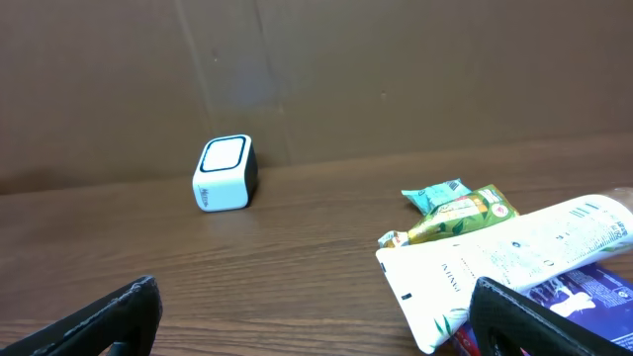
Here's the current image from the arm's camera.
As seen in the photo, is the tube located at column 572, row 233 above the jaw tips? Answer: yes
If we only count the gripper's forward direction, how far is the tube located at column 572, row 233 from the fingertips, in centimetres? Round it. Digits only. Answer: 13
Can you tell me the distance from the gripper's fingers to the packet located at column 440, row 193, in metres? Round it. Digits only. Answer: 0.36
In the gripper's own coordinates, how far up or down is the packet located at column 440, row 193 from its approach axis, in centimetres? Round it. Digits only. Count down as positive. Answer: 12
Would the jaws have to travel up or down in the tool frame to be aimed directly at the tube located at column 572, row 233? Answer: down
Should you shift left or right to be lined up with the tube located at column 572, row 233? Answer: right
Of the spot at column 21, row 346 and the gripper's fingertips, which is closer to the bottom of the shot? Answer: the spot at column 21, row 346
